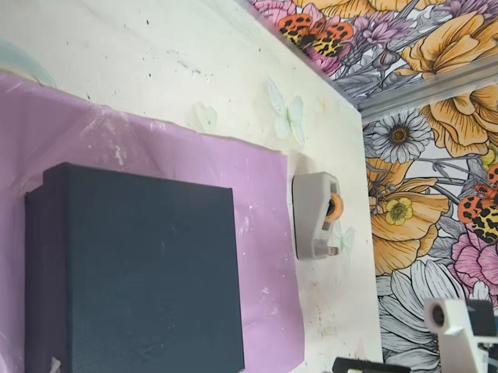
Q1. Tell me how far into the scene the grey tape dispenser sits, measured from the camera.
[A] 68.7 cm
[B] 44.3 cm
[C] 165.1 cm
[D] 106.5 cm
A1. B

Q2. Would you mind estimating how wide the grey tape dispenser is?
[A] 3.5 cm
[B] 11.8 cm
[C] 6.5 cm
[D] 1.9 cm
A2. C

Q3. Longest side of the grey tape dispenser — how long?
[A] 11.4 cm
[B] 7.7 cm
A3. A

